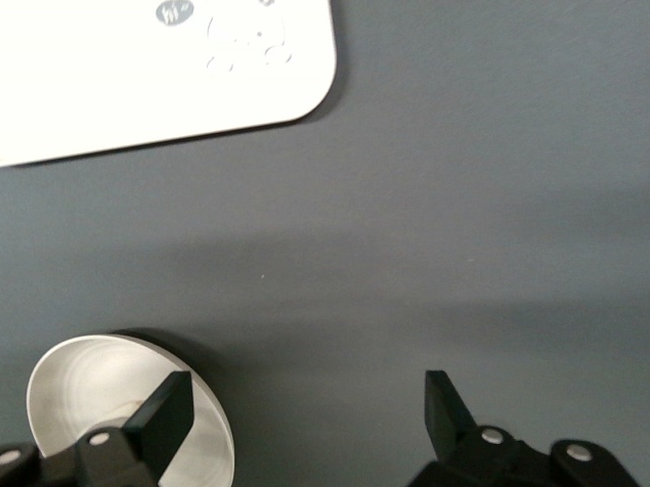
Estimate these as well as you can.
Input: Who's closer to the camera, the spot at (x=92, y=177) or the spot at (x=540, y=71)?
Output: the spot at (x=540, y=71)
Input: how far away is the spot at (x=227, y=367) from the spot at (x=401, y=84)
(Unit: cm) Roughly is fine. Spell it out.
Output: twenty-six centimetres
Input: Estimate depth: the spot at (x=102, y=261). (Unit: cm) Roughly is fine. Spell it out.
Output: thirty-three centimetres
